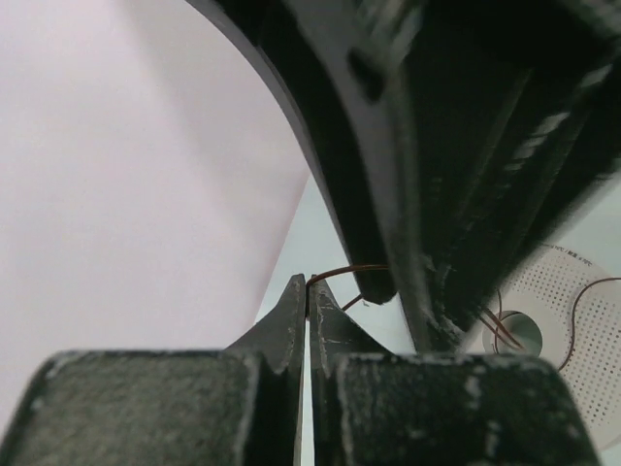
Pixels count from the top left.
1. The spot at (x=497, y=381) is how far from the camera?
A) 0.033 meters
B) 0.083 meters
C) 0.133 meters
D) 0.052 meters
A) 0.033 meters
2. The spot at (x=480, y=126) is how far from the camera?
A) 0.076 meters
B) 0.155 meters
A) 0.076 meters
3. The spot at (x=496, y=36) is how far from the camera?
A) 0.036 meters
B) 0.019 meters
C) 0.069 meters
C) 0.069 meters
